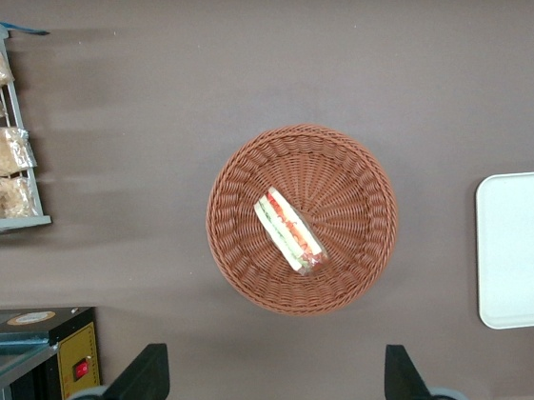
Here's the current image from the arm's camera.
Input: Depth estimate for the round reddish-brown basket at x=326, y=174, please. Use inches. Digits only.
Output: 23.7
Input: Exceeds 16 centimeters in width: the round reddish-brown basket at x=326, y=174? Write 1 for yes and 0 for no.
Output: 1
